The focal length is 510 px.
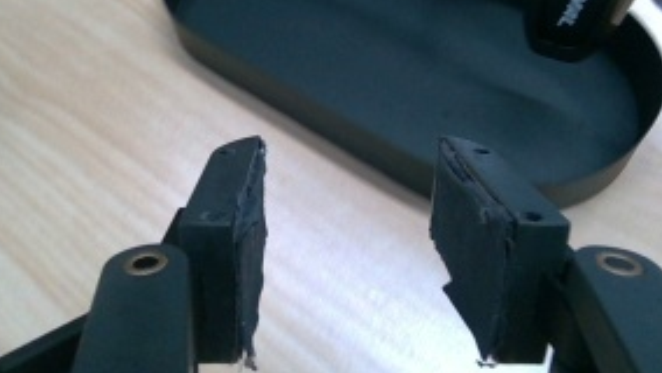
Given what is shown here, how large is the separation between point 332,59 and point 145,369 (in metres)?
0.264

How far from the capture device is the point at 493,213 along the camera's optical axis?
0.078 m

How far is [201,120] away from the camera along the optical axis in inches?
11.02

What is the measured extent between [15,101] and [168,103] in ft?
0.326

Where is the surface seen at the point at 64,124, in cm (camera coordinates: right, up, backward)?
(-15.5, 3.6, -28.4)

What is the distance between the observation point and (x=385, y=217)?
241mm

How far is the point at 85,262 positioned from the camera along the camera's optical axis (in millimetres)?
237

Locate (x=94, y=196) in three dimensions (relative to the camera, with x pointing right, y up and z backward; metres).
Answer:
(-0.122, -0.005, -0.256)

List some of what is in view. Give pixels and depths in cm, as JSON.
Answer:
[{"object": "black oval metal tray", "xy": [315, 33], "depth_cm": 31.1}]

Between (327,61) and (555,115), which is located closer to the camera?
(555,115)

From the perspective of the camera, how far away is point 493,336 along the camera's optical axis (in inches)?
3.17

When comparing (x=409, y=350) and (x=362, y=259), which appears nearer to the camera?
(x=409, y=350)

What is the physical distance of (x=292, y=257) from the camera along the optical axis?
23.3 centimetres

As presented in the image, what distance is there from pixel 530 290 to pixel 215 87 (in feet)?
0.813

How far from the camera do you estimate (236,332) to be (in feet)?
0.257

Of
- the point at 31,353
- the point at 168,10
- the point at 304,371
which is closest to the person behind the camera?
the point at 31,353

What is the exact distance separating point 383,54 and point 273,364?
0.182 metres

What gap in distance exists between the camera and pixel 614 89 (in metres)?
0.271
